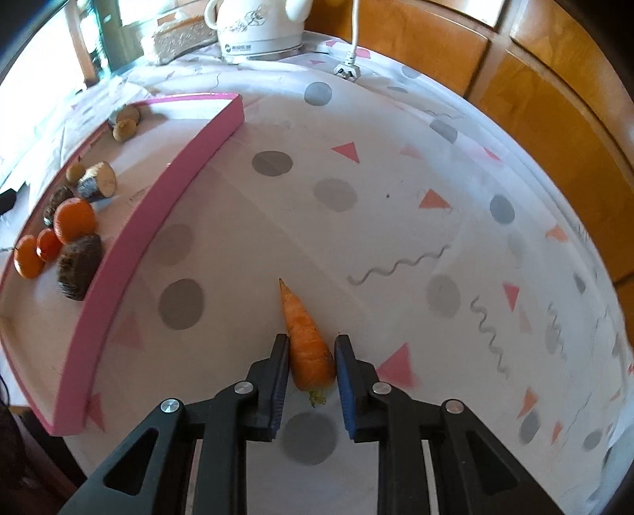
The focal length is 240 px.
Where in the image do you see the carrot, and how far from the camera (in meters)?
[307, 343], 0.111 meters

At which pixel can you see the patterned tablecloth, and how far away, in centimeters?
(396,222), 16.3 centimeters

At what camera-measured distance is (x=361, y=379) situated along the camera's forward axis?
0.083 meters

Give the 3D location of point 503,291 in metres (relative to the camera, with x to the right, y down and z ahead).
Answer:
(0.154, 0.012, 0.152)

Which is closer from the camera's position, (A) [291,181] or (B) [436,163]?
(A) [291,181]

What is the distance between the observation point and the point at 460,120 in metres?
0.217

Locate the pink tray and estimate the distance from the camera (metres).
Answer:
(131,254), 0.122 metres

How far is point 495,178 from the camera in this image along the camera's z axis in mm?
172

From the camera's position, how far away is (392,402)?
68 mm

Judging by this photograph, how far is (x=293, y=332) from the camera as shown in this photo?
0.382 ft

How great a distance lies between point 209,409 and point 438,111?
358 millimetres

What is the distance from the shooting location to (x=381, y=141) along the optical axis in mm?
194

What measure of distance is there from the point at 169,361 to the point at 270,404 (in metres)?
0.079

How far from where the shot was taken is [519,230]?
0.170 meters

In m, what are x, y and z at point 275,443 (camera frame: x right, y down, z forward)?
(-0.018, 0.086, 0.104)

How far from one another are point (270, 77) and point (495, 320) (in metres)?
0.329

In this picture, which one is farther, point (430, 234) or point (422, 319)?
point (430, 234)

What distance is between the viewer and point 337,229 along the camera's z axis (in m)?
0.154

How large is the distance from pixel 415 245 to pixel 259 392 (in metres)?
0.136

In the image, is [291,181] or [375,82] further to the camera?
[375,82]
